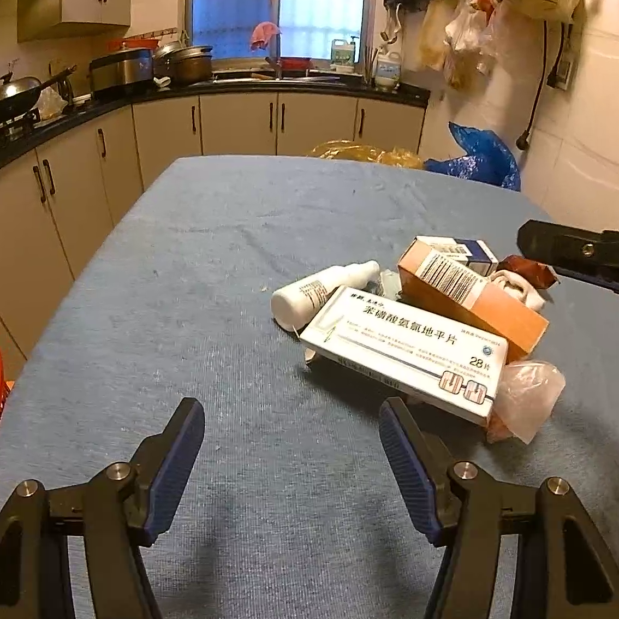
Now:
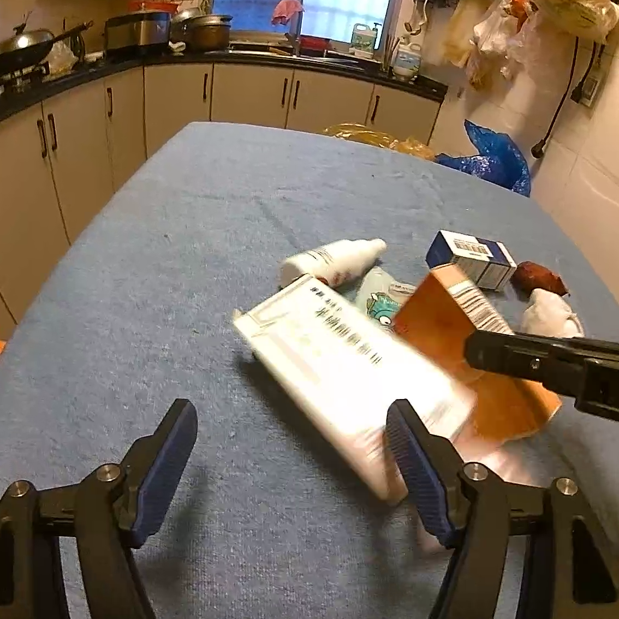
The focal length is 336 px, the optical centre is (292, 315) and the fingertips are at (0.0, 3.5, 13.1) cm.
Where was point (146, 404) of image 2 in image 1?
[141, 426]
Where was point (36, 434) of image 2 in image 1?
[46, 458]
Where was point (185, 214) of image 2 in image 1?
[172, 249]
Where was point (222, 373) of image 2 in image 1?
[209, 393]
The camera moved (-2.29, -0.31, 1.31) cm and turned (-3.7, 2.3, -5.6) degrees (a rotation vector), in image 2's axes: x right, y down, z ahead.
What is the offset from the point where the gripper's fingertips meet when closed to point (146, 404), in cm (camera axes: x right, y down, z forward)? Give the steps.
Match in image 1: (141, 426)
Lens distortion: too large to triangulate
Estimated depth ~ 15.8 cm
Right of the camera ~ -7.6 cm
Down from the camera ~ 4.6 cm
From the fingertips = (right, down, depth) - fingertips = (-7.6, 4.6, 15.8) - (0.0, 3.5, 13.1) = (-7.6, 1.1, 2.7) cm
If I closed now, would that point be between the fingertips? no
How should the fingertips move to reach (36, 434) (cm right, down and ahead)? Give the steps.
Match in image 1: (46, 458)
Lens distortion: too large to triangulate
Estimated depth ~ 12.9 cm
Right of the camera ~ -13.3 cm
Down from the camera ~ 6.2 cm
From the fingertips = (right, down, depth) - fingertips = (-13.3, 6.2, 12.9) - (0.0, 3.5, 13.1) = (-13.3, 2.7, -0.2) cm
If I closed now, would that point be between the fingertips? no
